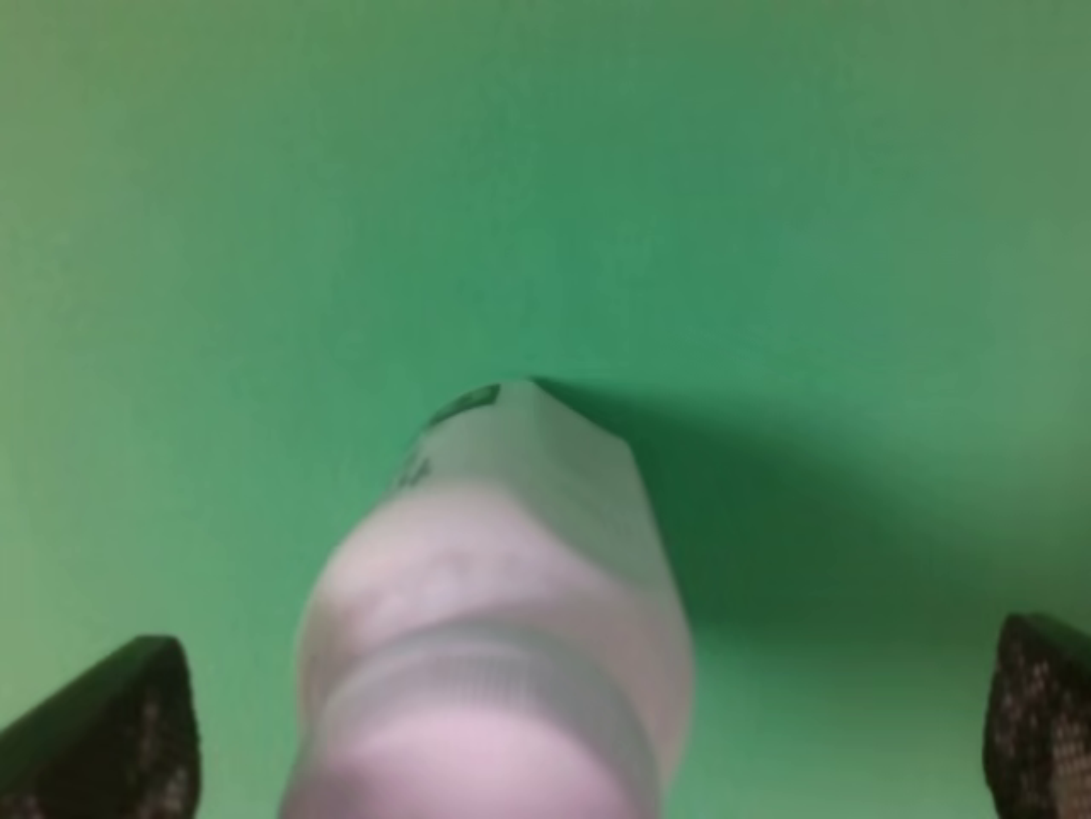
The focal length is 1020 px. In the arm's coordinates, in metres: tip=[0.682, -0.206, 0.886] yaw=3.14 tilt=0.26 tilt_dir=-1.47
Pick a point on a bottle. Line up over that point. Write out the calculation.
Bottle: at (513, 598)
Going straight down, the gripper lands at: (581, 680)
Offset right in the picture ≈ -0.008 m
Offset up in the picture ≈ 0.009 m
Picture right, in the arm's axes = (cos(yaw), sin(yaw)) = (cos(3.14), sin(3.14)) = (-1.000, 0.002)
Picture up, in the arm's axes = (-sin(yaw), cos(yaw)) = (-0.002, -1.000)
Move = offset right × picture right + offset up × picture up = -0.008 × (-1.000, 0.002) + 0.009 × (-0.002, -1.000) = (0.008, -0.009) m
New position = tip + move = (0.682, -0.206) + (0.008, -0.009) = (0.690, -0.215) m
Length of the move = √(0.008² + (-0.009)²) = 0.012 m
Lined up to begin with (within 0.02 m)? 0.012 < 0.02, so yes
